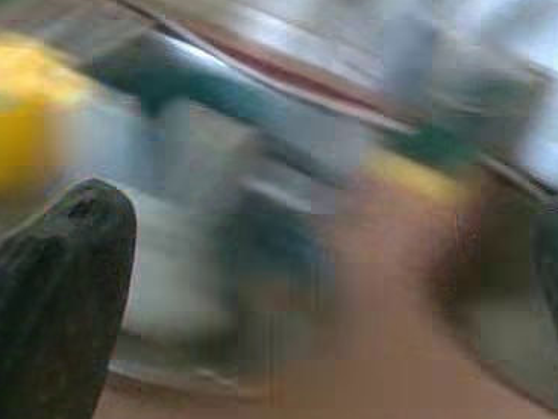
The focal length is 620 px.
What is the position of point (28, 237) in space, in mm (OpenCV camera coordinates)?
(-31, 3, 76)

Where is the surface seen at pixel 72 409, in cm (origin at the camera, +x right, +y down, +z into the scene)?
(-2.6, 2.5, 7.7)

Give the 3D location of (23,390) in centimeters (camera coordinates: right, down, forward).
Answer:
(-2.6, 1.9, 6.4)

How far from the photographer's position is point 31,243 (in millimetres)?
74

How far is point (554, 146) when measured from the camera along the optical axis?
1.829 feet

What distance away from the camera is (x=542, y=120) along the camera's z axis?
0.547 meters

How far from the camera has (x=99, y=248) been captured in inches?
3.26

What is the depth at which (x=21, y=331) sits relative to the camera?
63mm

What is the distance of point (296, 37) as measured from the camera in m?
0.737

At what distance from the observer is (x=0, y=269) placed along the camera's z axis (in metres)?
0.070

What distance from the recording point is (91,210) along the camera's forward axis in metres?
0.086

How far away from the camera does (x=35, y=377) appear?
66mm
